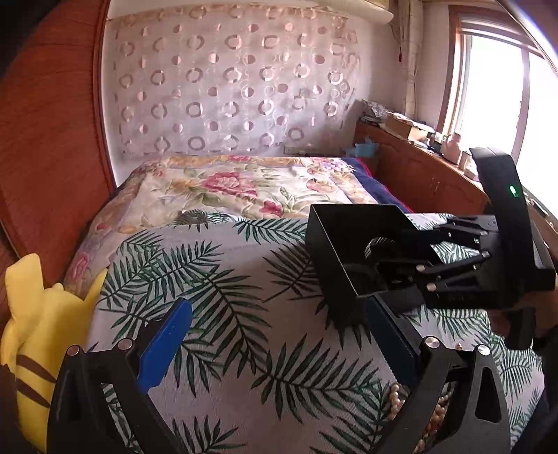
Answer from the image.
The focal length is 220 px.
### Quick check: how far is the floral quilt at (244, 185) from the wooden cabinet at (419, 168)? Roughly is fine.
about 51 in

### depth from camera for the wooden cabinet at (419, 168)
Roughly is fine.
about 51 in

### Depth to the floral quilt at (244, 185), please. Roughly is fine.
about 40 in

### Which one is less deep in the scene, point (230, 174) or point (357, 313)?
point (357, 313)

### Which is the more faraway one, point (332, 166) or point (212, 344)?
point (332, 166)

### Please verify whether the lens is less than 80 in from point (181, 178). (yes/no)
yes

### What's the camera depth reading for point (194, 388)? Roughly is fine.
about 5 in

